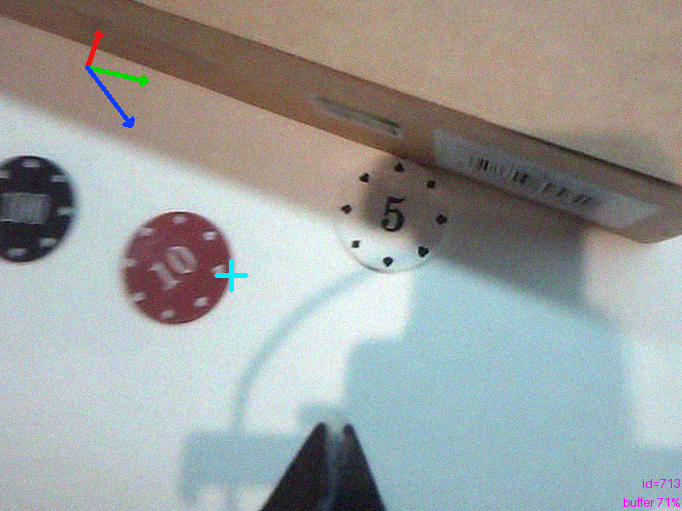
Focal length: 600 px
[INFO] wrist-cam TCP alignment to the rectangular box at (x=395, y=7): right by 0.8 centimetres / up by 4.5 centimetres
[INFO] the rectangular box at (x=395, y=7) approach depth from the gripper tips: 8.2 centimetres
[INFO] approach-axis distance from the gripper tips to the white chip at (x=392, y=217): 10.6 centimetres
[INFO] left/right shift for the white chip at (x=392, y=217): right by 0.7 centimetres
